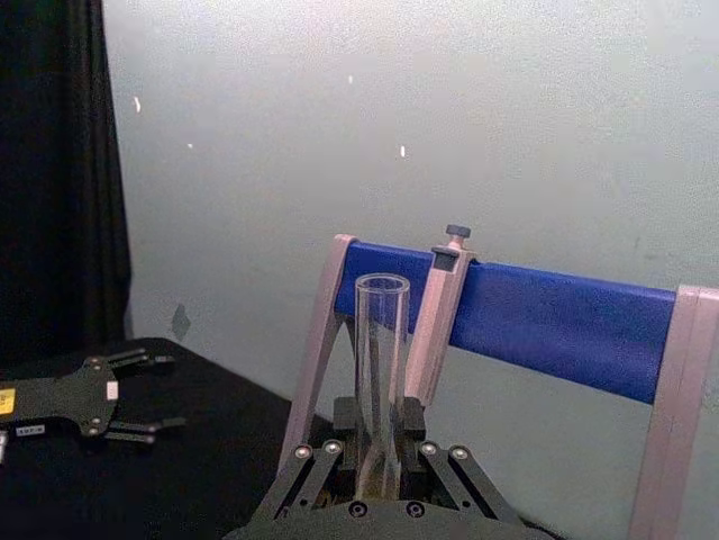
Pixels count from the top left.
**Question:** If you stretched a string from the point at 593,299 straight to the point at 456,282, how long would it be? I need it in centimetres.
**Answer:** 9.0

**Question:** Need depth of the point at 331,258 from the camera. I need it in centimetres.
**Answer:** 42.2

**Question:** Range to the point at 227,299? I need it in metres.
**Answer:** 0.746

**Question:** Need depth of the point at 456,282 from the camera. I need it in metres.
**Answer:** 0.323

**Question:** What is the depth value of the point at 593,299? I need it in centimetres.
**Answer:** 28.3

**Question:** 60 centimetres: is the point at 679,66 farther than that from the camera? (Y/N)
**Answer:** N

